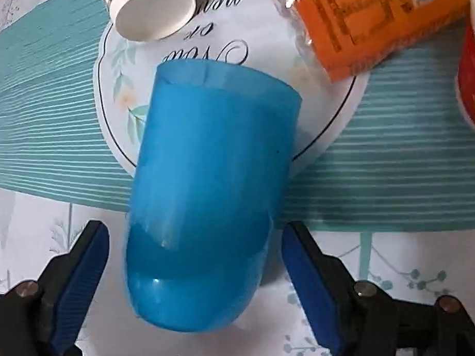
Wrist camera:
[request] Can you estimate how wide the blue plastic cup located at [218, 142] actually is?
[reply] roughly 2.2 in
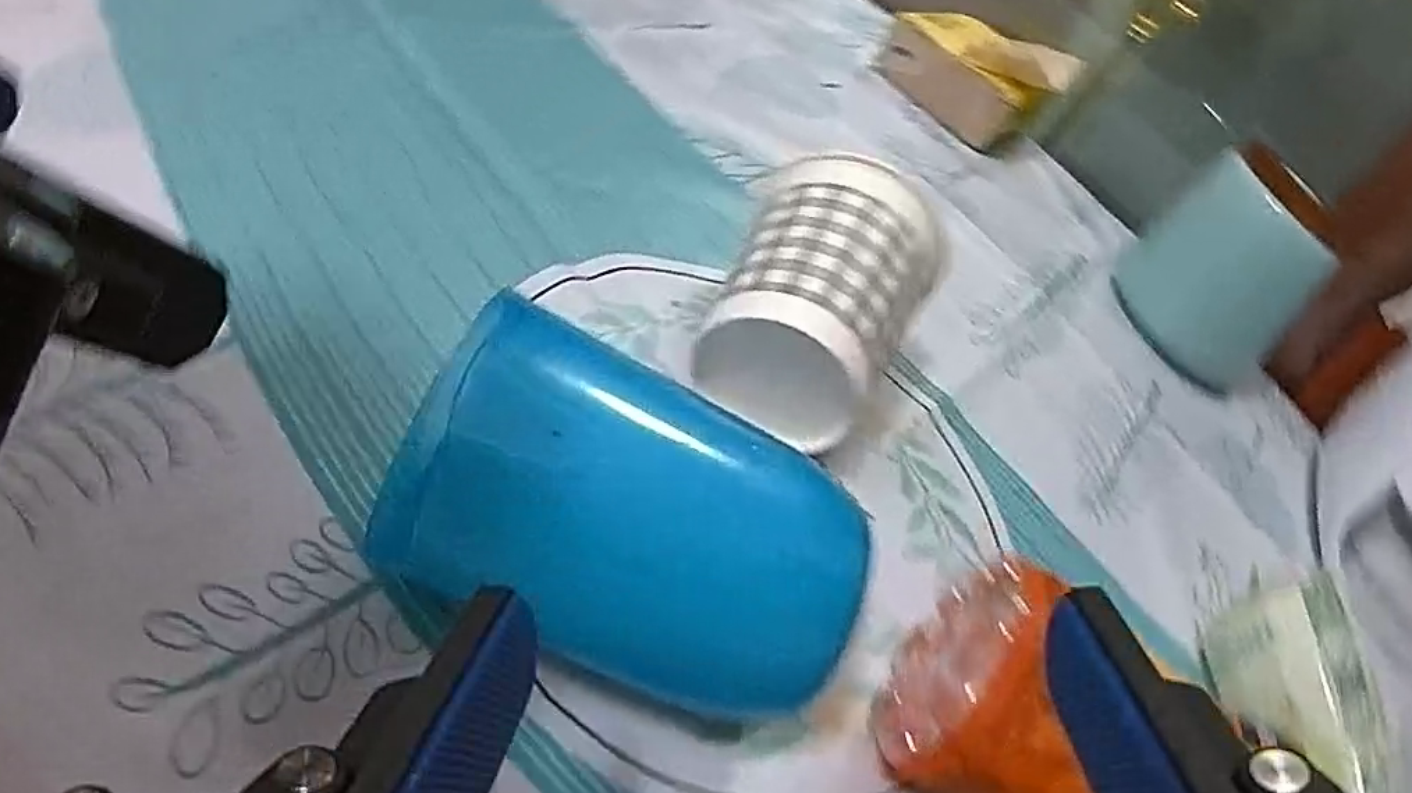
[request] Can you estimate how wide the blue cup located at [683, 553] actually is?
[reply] roughly 2.5 in
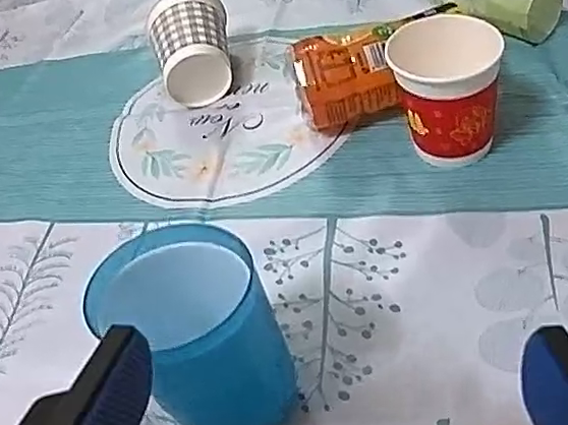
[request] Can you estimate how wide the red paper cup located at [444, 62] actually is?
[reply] roughly 2.3 in
